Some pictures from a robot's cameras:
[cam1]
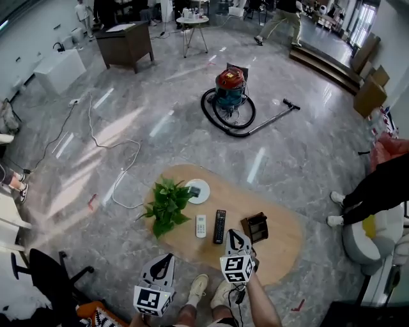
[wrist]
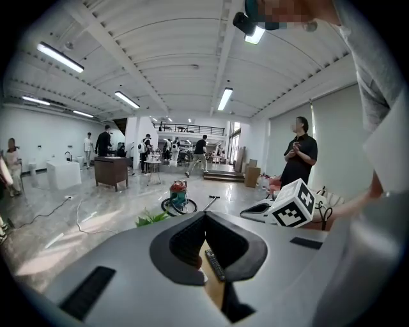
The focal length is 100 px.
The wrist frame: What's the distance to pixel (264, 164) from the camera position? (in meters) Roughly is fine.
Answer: 3.2 m
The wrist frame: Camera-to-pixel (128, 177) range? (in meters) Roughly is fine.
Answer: 2.8 m
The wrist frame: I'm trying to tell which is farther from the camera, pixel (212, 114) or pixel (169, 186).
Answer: pixel (212, 114)
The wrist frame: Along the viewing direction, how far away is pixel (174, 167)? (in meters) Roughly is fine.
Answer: 4.3 m
